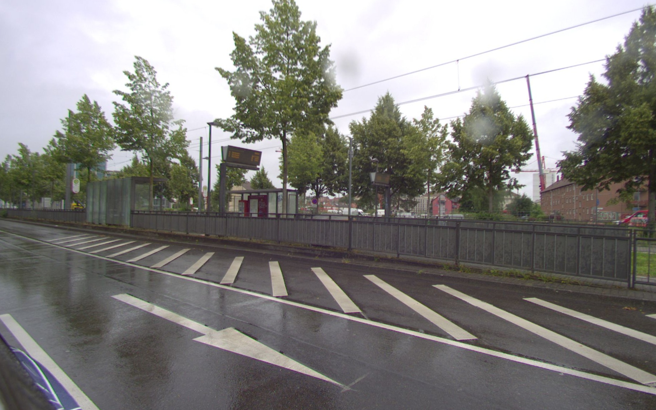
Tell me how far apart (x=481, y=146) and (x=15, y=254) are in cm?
2954

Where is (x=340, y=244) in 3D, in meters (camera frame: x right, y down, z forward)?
(0.34, 1.02, 9.60)

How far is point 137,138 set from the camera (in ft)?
55.3

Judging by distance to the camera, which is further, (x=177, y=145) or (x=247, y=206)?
(x=247, y=206)

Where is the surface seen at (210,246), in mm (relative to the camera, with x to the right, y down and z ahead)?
(-4215, 1458, 12722)

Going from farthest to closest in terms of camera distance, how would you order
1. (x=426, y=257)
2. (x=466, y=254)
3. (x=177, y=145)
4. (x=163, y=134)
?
(x=177, y=145) → (x=163, y=134) → (x=426, y=257) → (x=466, y=254)

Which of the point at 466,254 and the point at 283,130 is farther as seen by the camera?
the point at 283,130

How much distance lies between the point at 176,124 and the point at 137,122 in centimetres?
181

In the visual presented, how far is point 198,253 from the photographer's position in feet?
39.8

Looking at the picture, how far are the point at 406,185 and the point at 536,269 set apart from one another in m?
28.2

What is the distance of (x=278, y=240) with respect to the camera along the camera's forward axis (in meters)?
11.2

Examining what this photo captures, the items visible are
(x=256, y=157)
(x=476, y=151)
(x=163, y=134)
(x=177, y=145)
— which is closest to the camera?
(x=256, y=157)

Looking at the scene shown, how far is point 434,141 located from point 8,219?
47.5 metres

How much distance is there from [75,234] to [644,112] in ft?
110

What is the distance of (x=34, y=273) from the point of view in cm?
834

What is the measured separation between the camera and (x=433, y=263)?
7.90 meters

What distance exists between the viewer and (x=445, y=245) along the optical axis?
777 centimetres

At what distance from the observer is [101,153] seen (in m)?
24.6

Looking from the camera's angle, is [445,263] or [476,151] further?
[476,151]

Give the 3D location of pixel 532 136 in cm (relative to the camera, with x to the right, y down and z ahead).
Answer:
(1668, -541, 2900)

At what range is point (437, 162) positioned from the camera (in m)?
19.6

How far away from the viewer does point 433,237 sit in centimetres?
793

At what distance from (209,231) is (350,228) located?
675 cm
